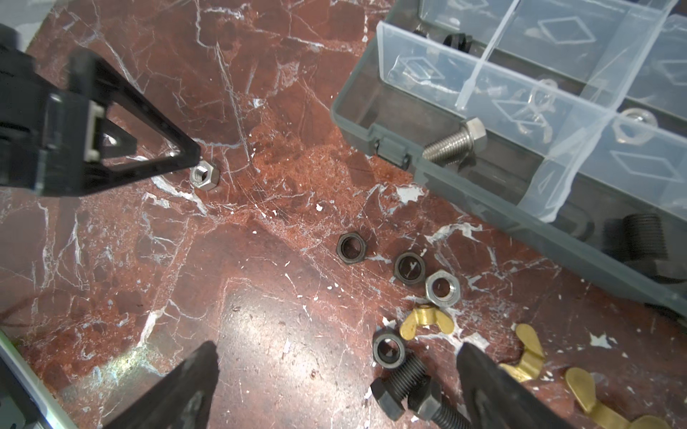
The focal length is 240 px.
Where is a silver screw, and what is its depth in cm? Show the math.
Pixel: (455, 145)
Opposite edges: (449, 135), (465, 159)
Apparent span = sqrt((465 - 449)^2 + (159 - 135)^2) = 29 px
Physical span ≈ 2.4 cm
Depth = focal length * physical span / apparent span = 240 * 2.4 / 29 = 19.9 cm
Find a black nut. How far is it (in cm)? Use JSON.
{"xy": [388, 349], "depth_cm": 18.8}
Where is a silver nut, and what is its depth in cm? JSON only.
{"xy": [442, 288], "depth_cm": 18.8}
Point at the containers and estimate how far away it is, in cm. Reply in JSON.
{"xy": [409, 148], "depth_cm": 16.0}
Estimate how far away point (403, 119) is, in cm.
21.2
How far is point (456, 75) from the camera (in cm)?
16.5
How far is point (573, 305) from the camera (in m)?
0.170
